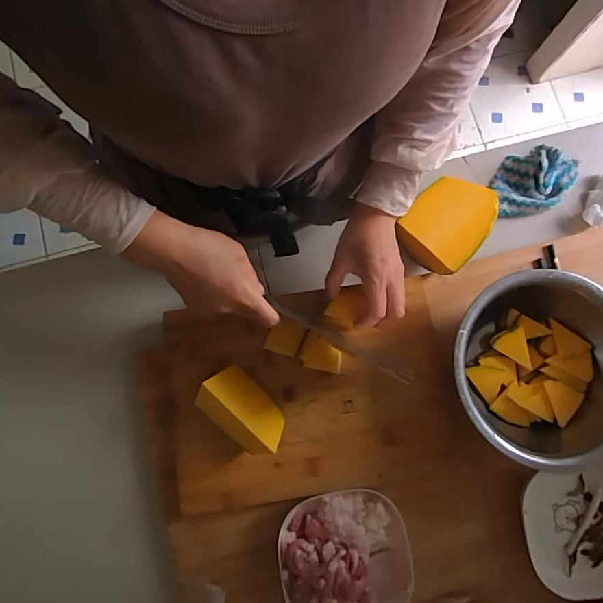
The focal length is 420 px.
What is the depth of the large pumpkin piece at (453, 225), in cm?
55.0
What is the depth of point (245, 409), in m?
0.45
